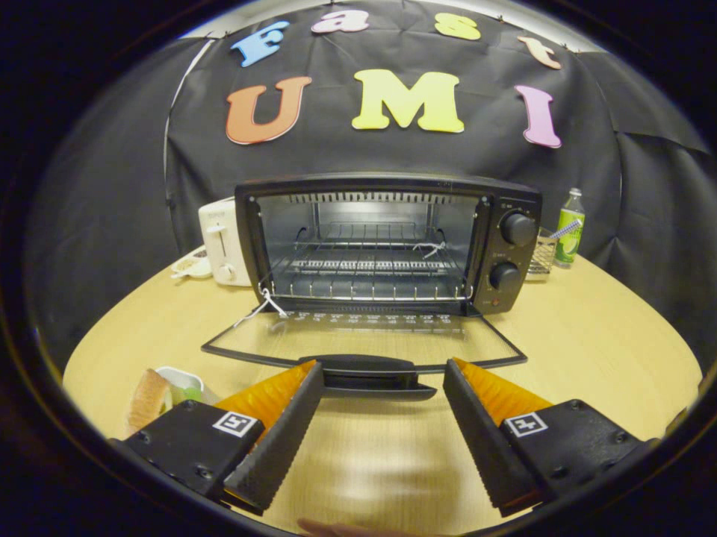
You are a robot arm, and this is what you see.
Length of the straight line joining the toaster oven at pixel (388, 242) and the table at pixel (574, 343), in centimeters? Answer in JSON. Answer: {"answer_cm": 35.4}
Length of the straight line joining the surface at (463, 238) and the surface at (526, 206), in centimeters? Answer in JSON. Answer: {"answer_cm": 8.7}
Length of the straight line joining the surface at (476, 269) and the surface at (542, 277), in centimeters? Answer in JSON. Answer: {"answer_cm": 22.3}
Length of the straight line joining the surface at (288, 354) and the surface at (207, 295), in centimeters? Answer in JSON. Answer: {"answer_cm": 23.0}
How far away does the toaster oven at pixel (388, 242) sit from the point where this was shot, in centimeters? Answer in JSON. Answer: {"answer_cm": 42.7}
